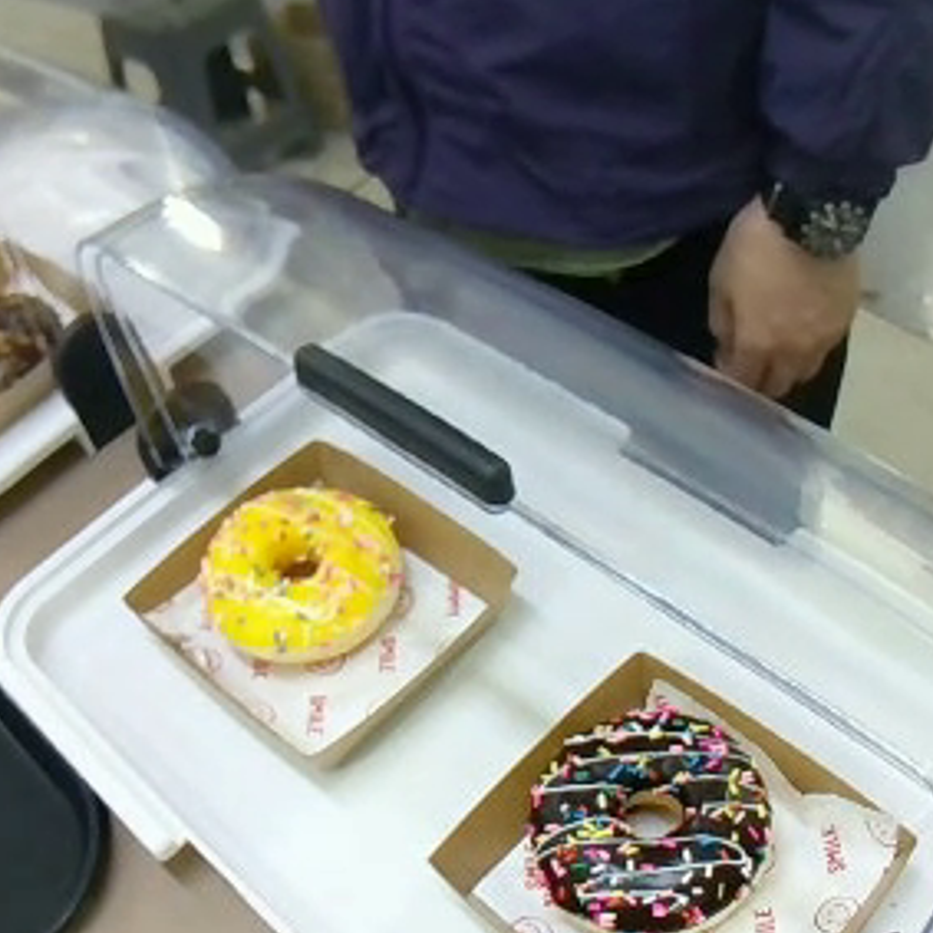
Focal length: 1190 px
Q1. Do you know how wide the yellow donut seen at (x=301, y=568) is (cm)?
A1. Around 9.6 cm, I'd say.

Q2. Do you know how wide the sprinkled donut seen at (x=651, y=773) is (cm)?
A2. Around 9.2 cm, I'd say.

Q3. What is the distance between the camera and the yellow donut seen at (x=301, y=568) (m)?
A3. 0.559 m from the camera.

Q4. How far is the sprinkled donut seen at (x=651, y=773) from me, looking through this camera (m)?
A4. That's 0.453 m.

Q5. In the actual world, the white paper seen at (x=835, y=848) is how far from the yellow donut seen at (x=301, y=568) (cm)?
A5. Just about 27.4 cm.

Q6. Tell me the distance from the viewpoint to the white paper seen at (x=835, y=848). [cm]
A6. About 44.1 cm from the camera.

